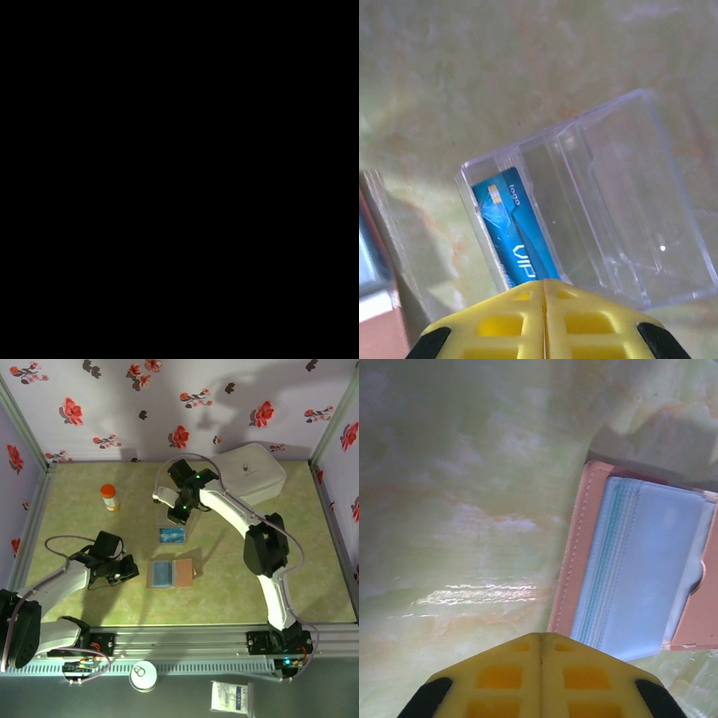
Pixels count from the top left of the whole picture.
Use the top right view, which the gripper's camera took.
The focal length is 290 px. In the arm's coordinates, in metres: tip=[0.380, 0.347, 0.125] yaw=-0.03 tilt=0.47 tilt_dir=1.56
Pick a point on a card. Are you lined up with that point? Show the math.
Card: pixel (514, 228)
Going straight down, the gripper lands at: (544, 249)
Offset right in the picture ≈ -0.017 m
Offset up in the picture ≈ 0.011 m
Picture right, in the arm's axes = (cos(yaw), sin(yaw)) = (cos(-0.03), sin(-0.03)) = (1.000, -0.030)
Picture up, in the arm's axes = (-sin(yaw), cos(yaw)) = (0.030, 1.000)
Move = offset right * picture right + offset up * picture up = -0.017 * (1.000, -0.030) + 0.011 * (0.030, 1.000) = (-0.017, 0.012) m
Goal = tip + move = (0.380, 0.347) + (-0.017, 0.012) = (0.363, 0.359) m
Distance to move = sqrt((-0.017)^2 + 0.012^2) = 0.021 m
Lined up (within 0.02 m)? 0.021 >= 0.02, so no
